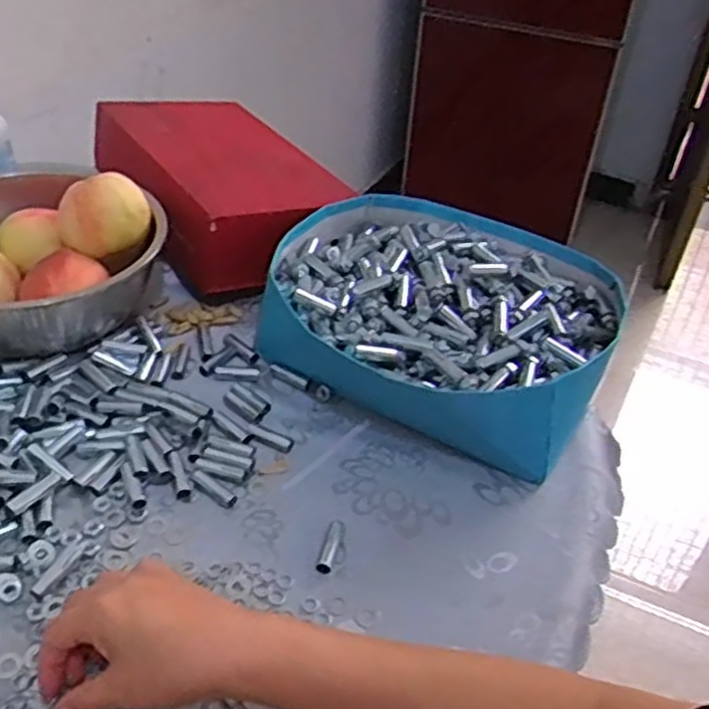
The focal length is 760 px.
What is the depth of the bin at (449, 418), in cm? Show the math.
Edges: (277, 245), (598, 389)
Actual size ~ 31.7 cm
Apparent size = sqrt((598 - 277)**2 + (389 - 245)**2) = 352 px
Depth = focal length * actual size / apparent size = 760 * 31.7 / 352 = 68.4 cm
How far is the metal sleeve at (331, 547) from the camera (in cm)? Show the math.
Edges: (339, 520), (322, 574)
Actual size ~ 4.0 cm
Apparent size = sqrt((339 - 322)**2 + (574 - 520)**2) = 57 px
Depth = focal length * actual size / apparent size = 760 * 4.0 / 57 = 53.3 cm
